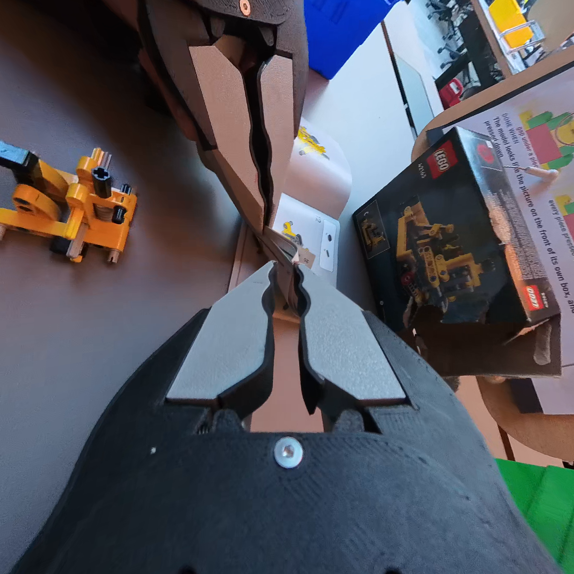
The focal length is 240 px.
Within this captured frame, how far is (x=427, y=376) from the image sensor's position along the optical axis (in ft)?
0.230

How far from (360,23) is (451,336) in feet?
1.134

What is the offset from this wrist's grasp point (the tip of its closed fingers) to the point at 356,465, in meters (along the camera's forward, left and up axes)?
(-0.105, -0.014, -0.050)

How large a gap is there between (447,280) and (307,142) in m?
0.174

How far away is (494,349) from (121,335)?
0.806ft

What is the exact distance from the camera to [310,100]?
299 mm

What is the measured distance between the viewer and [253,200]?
155 mm

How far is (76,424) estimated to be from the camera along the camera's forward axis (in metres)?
0.121

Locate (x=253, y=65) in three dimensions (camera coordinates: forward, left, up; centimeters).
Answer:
(14.3, 2.0, 13.2)

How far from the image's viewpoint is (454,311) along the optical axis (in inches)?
6.94

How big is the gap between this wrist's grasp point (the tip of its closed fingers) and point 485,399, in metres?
0.231

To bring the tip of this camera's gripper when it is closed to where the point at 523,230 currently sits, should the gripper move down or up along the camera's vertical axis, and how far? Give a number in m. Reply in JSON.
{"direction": "up", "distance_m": 0.025}

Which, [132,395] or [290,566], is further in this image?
[132,395]

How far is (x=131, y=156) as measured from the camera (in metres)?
0.170

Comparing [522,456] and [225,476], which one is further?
[522,456]

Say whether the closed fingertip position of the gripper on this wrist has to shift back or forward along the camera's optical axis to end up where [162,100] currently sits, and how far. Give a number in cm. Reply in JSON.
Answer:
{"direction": "forward", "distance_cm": 3.4}

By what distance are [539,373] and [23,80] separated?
0.370 metres

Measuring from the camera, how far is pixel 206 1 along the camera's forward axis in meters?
0.104

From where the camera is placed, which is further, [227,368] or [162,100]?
[162,100]

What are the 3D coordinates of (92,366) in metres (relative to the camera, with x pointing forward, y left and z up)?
(0.130, 0.105, -0.043)

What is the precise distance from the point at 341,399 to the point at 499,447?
39.0cm

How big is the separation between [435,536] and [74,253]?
17.2 cm

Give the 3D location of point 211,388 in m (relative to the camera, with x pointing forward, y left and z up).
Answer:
(0.066, 0.021, -0.028)

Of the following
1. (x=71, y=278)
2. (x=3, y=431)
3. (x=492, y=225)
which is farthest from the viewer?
(x=492, y=225)

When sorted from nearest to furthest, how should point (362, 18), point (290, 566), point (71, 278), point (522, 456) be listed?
point (290, 566)
point (71, 278)
point (362, 18)
point (522, 456)

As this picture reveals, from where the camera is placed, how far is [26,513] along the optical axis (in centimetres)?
10.6

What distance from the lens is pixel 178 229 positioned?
0.568 ft
